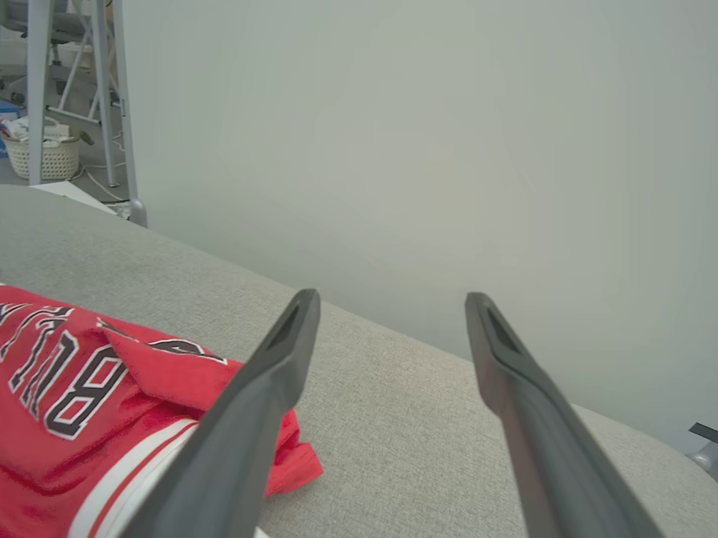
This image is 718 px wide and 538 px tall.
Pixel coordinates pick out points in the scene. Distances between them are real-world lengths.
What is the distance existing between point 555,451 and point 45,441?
0.930ft

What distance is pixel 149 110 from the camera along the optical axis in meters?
0.742

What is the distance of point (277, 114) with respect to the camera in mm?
613

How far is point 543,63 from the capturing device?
16.68 inches

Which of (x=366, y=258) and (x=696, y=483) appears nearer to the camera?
(x=696, y=483)

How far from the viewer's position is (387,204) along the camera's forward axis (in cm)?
58.7

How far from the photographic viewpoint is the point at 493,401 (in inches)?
3.25

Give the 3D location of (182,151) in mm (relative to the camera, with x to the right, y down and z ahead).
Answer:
(-351, -234, 744)

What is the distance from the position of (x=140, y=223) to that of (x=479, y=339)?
3.140ft

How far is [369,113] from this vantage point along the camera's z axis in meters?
0.542

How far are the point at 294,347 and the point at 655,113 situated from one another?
505mm

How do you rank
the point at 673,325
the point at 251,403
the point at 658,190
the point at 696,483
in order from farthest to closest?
the point at 673,325, the point at 658,190, the point at 696,483, the point at 251,403

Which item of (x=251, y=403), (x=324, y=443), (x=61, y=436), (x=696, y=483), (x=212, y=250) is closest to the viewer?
(x=251, y=403)

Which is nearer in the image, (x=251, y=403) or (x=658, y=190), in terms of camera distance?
(x=251, y=403)

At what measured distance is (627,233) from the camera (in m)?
0.452

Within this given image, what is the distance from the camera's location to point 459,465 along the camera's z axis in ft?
0.986

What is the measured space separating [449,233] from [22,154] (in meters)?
1.601

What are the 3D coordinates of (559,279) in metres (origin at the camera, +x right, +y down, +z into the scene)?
(0.287, 0.015, 0.513)

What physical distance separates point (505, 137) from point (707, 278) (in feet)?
1.015

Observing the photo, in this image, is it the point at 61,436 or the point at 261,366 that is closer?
the point at 261,366

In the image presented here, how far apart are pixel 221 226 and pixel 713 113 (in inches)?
31.10

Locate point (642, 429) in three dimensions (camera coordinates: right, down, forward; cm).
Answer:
(44.1, 25.1, 54.3)

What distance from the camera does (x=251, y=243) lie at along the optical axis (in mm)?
758
